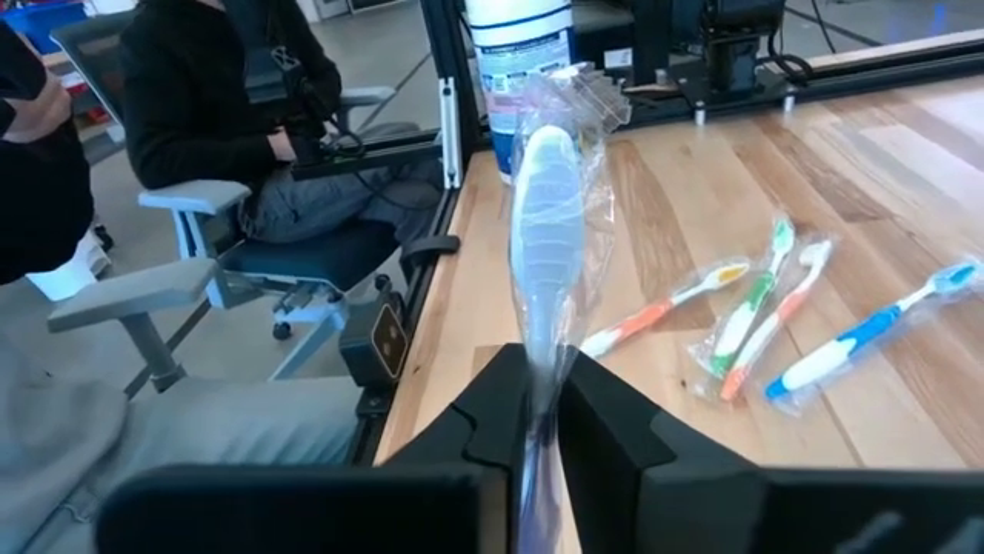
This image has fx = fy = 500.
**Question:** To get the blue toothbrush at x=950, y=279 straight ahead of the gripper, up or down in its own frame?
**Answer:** In gripper coordinates, the vertical direction toward the blue toothbrush at x=950, y=279 is down.

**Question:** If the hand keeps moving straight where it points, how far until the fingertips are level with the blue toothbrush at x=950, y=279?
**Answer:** To be level with the blue toothbrush at x=950, y=279, the gripper must still advance 218 millimetres.

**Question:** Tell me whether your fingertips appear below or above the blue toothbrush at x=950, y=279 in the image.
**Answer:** In the image, the fingertips are below the blue toothbrush at x=950, y=279.

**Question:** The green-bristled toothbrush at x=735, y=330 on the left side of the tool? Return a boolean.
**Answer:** false

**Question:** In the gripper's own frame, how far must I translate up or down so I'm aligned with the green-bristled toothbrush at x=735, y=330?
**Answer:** The gripper's vertical error to the green-bristled toothbrush at x=735, y=330, expressed in its own frame, is 97 millimetres down.

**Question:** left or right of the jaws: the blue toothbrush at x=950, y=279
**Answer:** From the hand's current position, the blue toothbrush at x=950, y=279 is to the right.

